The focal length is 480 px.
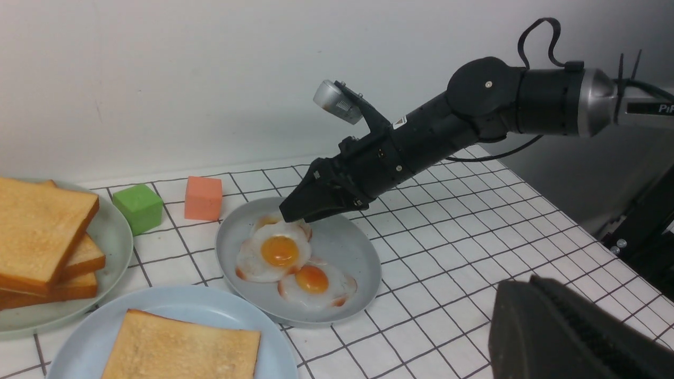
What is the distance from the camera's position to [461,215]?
731 mm

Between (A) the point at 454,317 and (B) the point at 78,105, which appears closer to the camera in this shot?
(B) the point at 78,105

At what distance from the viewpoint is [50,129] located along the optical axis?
48.6 cm

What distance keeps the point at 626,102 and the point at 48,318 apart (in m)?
0.491

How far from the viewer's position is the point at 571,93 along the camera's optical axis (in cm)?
37.2

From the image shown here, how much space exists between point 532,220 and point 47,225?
2.225 feet

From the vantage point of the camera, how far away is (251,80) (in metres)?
0.579

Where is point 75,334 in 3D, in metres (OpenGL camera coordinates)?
(-0.205, -0.114, -0.379)

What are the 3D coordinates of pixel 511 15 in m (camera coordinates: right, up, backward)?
(0.280, 0.279, -0.773)

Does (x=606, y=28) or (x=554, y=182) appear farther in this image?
(x=554, y=182)

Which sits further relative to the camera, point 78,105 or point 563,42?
point 563,42

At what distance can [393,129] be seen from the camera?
17.32 inches

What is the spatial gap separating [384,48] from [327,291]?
0.348 m

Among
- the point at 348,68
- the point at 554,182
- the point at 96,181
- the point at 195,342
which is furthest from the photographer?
the point at 554,182

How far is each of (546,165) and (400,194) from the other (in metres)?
0.693

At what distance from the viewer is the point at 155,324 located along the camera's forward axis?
1.335 ft

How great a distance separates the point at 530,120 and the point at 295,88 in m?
0.318

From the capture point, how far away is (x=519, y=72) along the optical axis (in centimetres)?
39.9

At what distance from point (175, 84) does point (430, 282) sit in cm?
37.5

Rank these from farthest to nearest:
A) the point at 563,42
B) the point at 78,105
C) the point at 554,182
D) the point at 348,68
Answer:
the point at 554,182 → the point at 563,42 → the point at 348,68 → the point at 78,105

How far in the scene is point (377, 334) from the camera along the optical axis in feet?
1.629

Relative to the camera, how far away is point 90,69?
0.470 m

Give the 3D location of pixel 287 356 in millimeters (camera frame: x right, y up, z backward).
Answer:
(-44, -148, -424)
